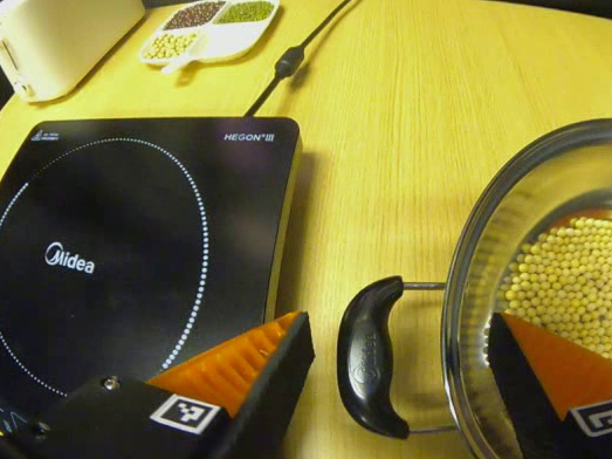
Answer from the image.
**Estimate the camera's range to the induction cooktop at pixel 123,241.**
Roughly 20.2 cm

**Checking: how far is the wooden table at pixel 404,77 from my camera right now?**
Roughly 29.4 cm

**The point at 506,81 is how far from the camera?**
Roughly 27.4 cm

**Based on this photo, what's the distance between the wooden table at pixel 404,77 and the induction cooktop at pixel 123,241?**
Roughly 26.7 cm

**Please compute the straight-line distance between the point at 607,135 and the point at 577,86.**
Roughly 17.2 cm

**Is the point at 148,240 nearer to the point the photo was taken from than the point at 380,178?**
Yes

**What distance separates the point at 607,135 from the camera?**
Roughly 14.8 cm

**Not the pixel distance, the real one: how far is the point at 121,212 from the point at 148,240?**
Roughly 3.3 cm

